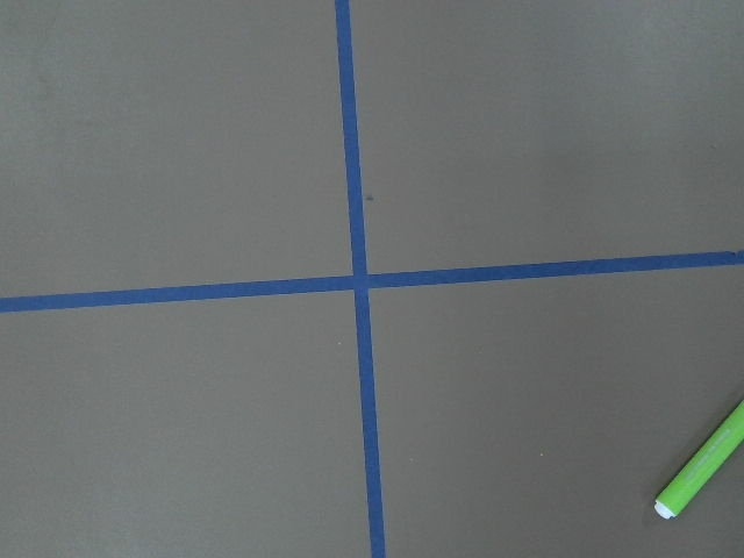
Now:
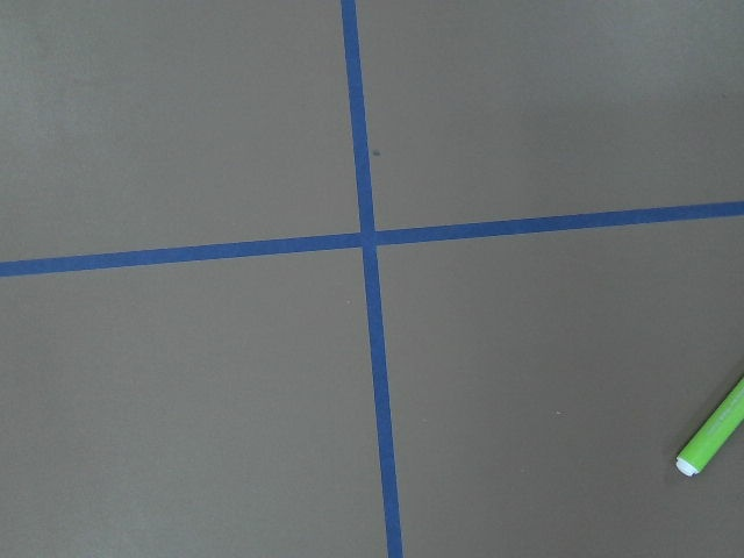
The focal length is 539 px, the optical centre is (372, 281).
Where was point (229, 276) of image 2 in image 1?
[224, 315]
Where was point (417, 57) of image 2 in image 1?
[412, 104]
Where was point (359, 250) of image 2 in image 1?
[351, 292]
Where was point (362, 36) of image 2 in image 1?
[358, 82]
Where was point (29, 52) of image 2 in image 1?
[31, 92]
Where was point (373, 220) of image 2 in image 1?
[366, 263]
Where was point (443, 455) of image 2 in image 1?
[429, 493]
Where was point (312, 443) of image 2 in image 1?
[301, 479]
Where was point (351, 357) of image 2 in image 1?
[341, 397]
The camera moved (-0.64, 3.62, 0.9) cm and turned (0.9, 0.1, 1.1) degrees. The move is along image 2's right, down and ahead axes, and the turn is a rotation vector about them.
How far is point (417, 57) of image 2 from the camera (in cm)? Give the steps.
Match in image 1: (412, 104)
Lens distortion: small
Without the rotation = (412, 104) rotated by (-0.9, -0.1, -1.1) degrees = (408, 113)
Shift in y = 113 - 57 = 56 px
Pixels from centre = 113 - 281 = -168 px
Depth = (focal length * move down - pixels from centre * move ahead) / shift = (539 * 3.62 - (-168) * 0.9) / 56 = (1951.18 - (-151.2)) / 56 = 2102.38 / 56 = 37.5 cm
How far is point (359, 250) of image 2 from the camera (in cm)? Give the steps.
Match in image 1: (351, 292)
Lens distortion: small
Without the rotation = (351, 292) rotated by (-0.9, -0.1, -1.1) degrees = (350, 301)
Shift in y = 301 - 250 = 51 px
Pixels from centre = 301 - 281 = 20 px
Depth = (focal length * move down - pixels from centre * move ahead) / shift = (539 * 3.62 - 20 * 0.9) / 51 = (1951.18 - 18) / 51 = 1933.18 / 51 = 37.9 cm
